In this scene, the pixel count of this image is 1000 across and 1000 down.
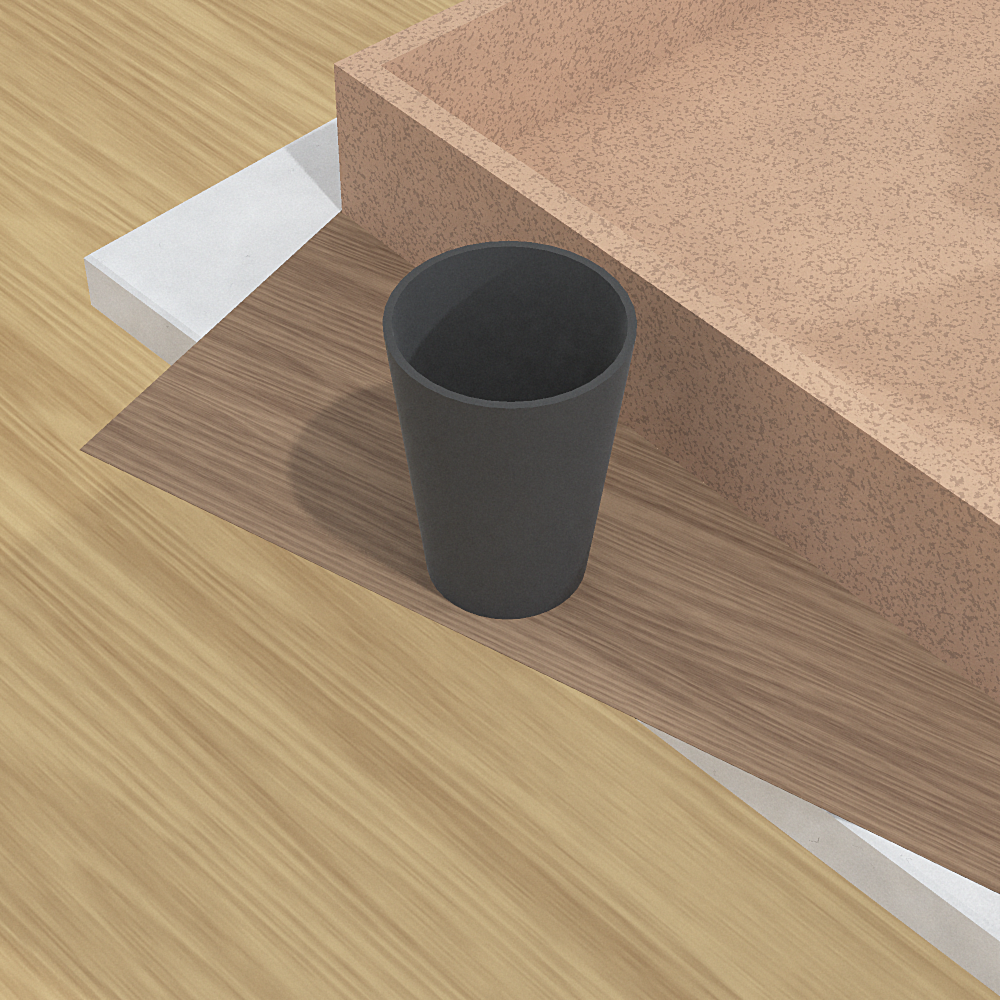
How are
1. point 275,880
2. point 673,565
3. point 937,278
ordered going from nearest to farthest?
point 673,565 < point 937,278 < point 275,880

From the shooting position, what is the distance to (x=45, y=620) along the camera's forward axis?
5.407 ft

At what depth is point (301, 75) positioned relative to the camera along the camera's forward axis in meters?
2.142

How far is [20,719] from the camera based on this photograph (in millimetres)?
1582

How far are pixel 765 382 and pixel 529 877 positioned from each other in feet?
2.583

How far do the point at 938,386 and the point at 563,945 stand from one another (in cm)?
69.6

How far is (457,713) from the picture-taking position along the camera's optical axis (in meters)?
1.589

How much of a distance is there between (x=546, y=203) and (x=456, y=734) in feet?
2.646

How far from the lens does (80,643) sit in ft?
5.356

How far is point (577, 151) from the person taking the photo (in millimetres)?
961

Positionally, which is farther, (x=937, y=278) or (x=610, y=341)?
(x=937, y=278)

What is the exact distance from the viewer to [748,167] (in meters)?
0.954

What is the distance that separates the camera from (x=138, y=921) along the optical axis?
1.463 metres

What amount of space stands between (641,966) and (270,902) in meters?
0.251

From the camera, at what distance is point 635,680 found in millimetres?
756

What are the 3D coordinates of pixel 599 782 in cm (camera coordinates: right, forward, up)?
(7.0, 154.6, -19.8)

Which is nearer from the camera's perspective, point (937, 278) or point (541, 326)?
point (541, 326)

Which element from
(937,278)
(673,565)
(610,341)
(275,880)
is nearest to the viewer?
(610,341)

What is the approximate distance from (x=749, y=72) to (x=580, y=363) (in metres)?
0.299

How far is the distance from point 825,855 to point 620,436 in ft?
0.618

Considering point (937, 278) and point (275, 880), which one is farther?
point (275, 880)

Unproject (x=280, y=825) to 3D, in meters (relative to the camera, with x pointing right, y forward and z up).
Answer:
(-0.151, 1.518, -0.224)

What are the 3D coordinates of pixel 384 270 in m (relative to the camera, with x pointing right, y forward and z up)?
(-0.048, 0.909, 0.095)
